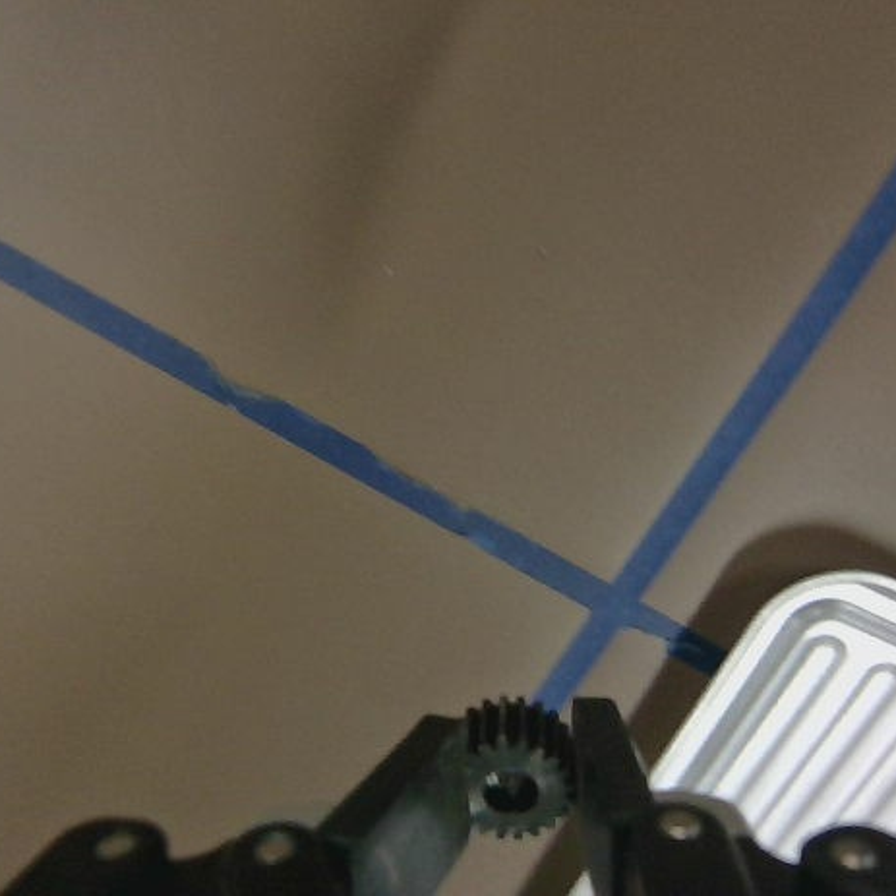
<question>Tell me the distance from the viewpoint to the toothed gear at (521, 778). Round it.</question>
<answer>14 cm</answer>
